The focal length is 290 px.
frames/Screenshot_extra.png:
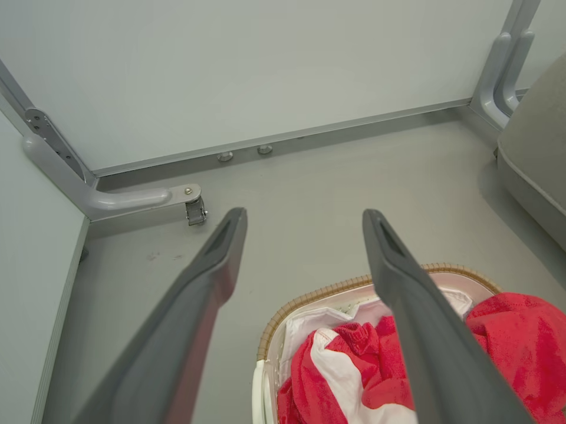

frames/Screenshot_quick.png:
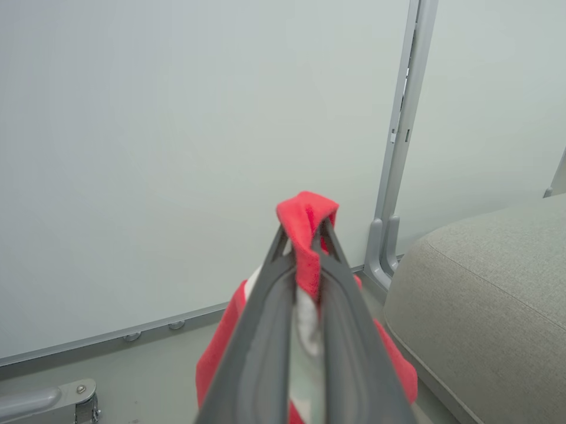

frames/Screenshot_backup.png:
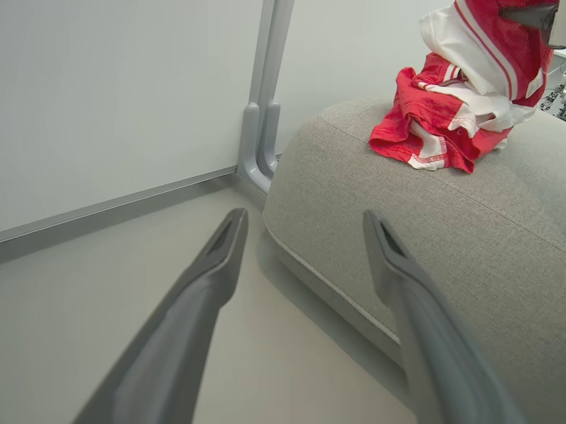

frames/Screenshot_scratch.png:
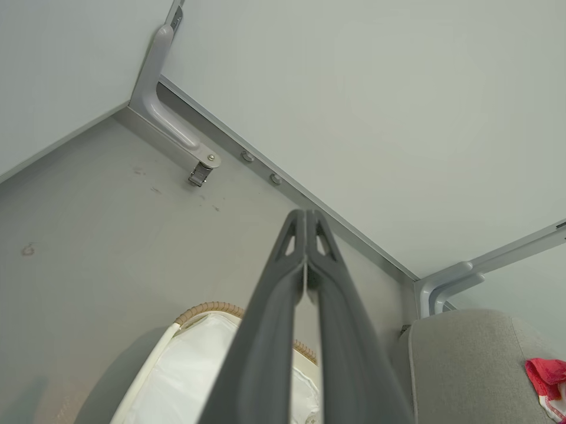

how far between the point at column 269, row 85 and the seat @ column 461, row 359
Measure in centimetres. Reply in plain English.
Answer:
It comes to 67.1 centimetres.
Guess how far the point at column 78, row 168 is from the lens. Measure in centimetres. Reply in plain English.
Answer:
That's 52.0 centimetres.
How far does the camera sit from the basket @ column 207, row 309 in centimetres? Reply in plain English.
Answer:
Depth: 37.7 centimetres.
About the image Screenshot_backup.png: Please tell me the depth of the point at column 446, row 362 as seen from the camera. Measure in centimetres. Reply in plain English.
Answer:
5.8 centimetres.
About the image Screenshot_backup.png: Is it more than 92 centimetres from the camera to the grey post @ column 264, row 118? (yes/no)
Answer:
No
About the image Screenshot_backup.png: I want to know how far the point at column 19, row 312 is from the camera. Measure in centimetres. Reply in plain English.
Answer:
Roughly 42.0 centimetres.
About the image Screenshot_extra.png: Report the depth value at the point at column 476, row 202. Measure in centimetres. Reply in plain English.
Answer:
The depth is 58.8 centimetres.
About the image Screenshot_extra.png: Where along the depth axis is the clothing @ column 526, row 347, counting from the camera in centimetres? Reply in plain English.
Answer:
Maybe 25.9 centimetres.
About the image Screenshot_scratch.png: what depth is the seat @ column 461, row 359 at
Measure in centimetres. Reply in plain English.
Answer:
Somewhere near 53.3 centimetres.
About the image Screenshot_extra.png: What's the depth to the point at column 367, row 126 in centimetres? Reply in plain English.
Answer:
Approximately 77.9 centimetres.
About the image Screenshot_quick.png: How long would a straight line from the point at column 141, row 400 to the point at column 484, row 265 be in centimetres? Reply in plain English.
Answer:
It comes to 69.0 centimetres.
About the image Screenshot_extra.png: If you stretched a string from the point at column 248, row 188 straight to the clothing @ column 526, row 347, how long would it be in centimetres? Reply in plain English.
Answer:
Around 54.7 centimetres, point to point.
